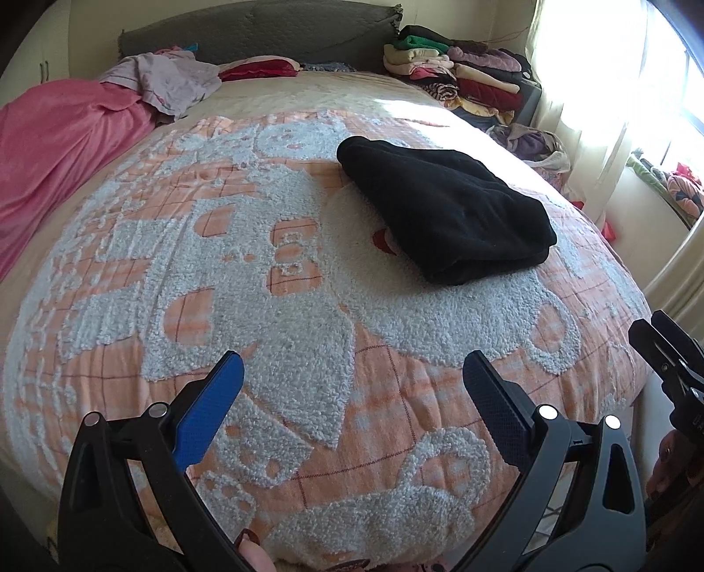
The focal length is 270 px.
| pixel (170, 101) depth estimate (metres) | 0.553 |
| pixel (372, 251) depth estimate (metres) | 0.263 |
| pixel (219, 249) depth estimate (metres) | 0.242 |
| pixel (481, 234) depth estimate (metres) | 0.225 |
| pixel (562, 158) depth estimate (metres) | 1.073 |
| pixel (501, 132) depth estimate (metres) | 1.296 |
